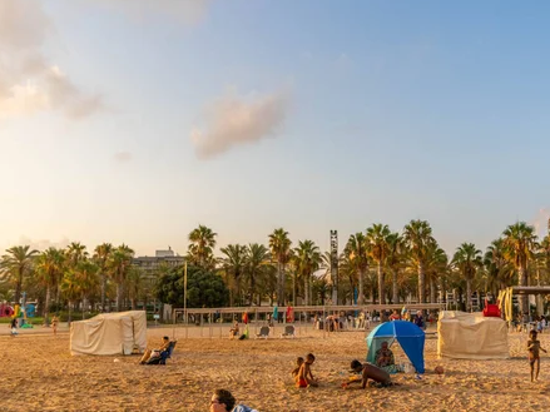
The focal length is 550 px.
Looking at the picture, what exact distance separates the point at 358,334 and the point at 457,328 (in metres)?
16.9

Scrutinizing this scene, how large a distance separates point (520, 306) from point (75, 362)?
40.6 m

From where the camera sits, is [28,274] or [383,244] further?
[28,274]

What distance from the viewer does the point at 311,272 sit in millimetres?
68362

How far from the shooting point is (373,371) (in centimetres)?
1256

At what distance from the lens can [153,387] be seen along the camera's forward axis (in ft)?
43.3

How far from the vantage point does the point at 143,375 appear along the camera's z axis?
15.7m

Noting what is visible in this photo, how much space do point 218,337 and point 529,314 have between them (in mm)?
26317

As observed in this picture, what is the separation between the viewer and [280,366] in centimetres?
1746

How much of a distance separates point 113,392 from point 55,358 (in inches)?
391

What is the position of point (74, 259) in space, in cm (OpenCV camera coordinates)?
(-2414, 652, 6730)

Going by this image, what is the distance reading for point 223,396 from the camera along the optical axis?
587 cm

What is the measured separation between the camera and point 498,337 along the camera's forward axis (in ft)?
60.7

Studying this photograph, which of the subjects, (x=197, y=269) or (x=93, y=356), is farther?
(x=197, y=269)

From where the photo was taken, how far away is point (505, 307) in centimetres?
3371

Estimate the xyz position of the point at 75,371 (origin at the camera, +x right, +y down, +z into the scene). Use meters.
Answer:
(-5.97, 4.97, 16.79)

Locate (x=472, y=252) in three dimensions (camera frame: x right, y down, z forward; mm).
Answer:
(22587, 5314, 61989)

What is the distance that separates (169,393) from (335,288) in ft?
169

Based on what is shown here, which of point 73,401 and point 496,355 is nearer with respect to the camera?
point 73,401

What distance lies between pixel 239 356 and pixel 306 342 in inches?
320

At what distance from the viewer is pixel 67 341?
32.3 meters

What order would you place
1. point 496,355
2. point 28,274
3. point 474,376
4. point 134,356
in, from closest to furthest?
point 474,376, point 496,355, point 134,356, point 28,274

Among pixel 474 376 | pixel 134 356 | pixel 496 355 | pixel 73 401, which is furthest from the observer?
pixel 134 356
